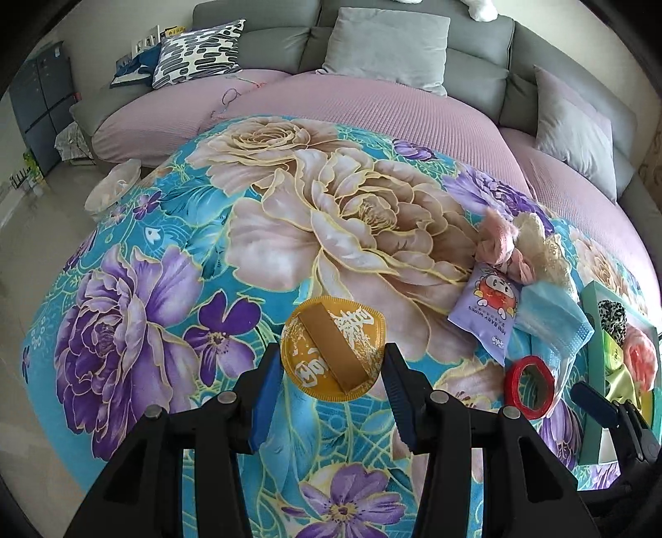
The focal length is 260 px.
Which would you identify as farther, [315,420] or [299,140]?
[299,140]

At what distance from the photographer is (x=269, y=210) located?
240 mm

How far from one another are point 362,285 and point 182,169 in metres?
0.285

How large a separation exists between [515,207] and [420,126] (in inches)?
9.61

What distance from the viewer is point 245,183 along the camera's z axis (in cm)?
25.9

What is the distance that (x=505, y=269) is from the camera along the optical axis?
0.658 feet

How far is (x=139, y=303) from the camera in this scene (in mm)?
184

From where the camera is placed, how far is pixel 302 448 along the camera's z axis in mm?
142

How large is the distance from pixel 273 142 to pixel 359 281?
24.9cm

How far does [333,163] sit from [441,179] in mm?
146

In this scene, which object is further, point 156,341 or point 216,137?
point 216,137

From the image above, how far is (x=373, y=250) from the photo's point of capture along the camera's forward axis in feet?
0.747

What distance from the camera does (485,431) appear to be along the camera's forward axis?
6.2 centimetres

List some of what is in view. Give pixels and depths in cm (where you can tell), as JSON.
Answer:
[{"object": "grey sofa", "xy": [476, 72]}, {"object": "orange round puff", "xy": [333, 350], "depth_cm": 11.2}, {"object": "patterned pillow", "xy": [198, 51]}, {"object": "floral blanket", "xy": [165, 265], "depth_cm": 20.8}, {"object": "dark cabinet", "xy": [37, 108]}]

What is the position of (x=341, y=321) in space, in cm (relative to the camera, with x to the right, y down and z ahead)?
(0.5, 1.7, 11.9)

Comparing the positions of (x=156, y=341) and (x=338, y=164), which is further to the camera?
(x=338, y=164)

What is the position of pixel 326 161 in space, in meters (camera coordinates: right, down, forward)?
(-0.005, -0.155, 0.293)

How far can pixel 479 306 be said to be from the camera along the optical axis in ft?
0.609
